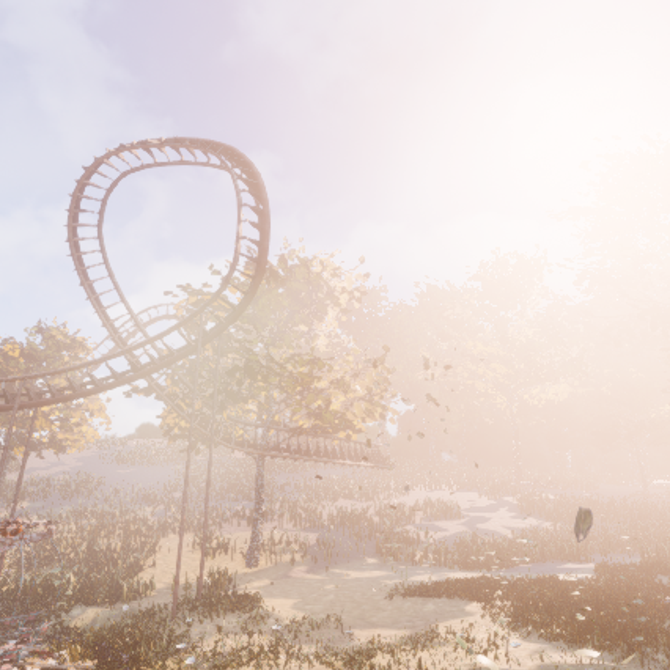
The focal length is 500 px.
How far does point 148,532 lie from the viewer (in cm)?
4052

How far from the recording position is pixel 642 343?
53232 mm

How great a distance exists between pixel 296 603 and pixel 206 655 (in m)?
6.66

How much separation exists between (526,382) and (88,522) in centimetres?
4406

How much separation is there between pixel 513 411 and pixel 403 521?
2365 cm

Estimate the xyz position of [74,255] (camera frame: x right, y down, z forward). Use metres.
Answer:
(-14.78, -4.73, 29.02)

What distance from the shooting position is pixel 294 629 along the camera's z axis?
17.9 metres

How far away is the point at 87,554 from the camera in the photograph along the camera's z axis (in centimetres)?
3437

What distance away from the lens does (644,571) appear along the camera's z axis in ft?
79.4

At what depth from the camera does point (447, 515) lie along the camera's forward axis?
147 feet

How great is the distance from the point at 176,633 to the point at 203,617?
143 centimetres

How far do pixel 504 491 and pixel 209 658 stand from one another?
44799mm

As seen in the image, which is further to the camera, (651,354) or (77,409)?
(651,354)

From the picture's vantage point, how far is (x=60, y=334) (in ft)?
137

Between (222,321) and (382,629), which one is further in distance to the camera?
(222,321)

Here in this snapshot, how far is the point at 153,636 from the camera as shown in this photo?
17082 millimetres

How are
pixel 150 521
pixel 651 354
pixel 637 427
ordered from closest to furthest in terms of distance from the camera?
pixel 150 521, pixel 637 427, pixel 651 354

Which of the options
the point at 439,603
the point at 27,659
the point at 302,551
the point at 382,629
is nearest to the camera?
the point at 27,659

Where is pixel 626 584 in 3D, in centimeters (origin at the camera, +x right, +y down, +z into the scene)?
(1201, 1003, 2149)

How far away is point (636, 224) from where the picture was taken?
6057 centimetres

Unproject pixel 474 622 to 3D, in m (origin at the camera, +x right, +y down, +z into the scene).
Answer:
(4.54, 9.08, 17.25)

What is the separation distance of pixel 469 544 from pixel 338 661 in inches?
965

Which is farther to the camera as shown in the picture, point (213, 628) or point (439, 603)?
point (439, 603)
